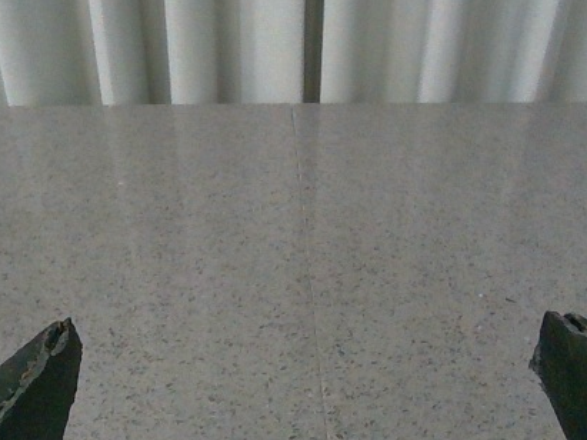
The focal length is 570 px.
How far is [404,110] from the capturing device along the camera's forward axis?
653 mm

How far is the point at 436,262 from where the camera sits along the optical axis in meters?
0.40

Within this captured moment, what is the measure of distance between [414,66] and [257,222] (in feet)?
1.14

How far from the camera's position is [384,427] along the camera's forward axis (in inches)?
11.15

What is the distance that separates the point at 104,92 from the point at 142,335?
16.53 inches

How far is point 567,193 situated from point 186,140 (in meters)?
0.35

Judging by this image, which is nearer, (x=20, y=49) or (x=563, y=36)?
(x=20, y=49)

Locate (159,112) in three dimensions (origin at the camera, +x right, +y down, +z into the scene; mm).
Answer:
(-152, -122, 629)

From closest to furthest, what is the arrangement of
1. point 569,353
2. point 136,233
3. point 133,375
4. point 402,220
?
point 569,353, point 133,375, point 136,233, point 402,220

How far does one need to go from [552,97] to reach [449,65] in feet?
0.49

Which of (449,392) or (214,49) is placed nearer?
(449,392)

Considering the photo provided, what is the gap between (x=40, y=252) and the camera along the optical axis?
1.292 feet

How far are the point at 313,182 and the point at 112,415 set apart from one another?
275 mm

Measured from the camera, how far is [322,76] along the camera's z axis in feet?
2.25

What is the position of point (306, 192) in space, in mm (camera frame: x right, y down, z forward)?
(10, -24, 481)

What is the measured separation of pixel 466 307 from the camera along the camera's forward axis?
36.2 cm

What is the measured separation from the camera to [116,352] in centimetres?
31.6

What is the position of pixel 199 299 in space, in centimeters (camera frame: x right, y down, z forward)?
(-6.0, 5.0, 35.8)

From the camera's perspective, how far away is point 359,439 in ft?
0.91

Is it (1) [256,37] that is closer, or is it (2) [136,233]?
(2) [136,233]

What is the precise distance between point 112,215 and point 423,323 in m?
0.25

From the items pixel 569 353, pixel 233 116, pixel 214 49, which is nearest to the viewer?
pixel 569 353

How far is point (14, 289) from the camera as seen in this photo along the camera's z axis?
35.8cm
